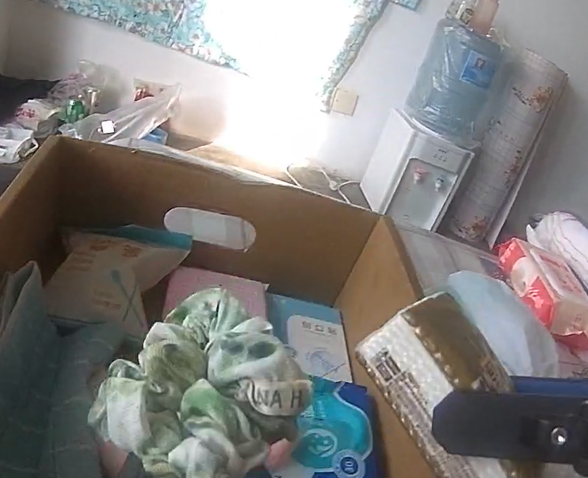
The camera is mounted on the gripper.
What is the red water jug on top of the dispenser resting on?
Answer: The jug is blue, on a white dispenser.
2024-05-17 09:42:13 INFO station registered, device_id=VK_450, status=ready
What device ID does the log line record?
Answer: The device ID recorded is VK_450.
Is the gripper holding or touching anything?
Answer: It appears to be touching or holding a gold and white package at the right side of the box.
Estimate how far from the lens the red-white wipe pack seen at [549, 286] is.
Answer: Roughly 67 cm.
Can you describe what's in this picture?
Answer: An open cardboard box holds packets, cloth and a bunched green-and-white fabric item, with a water dispenser and a bright curtained window behind it.
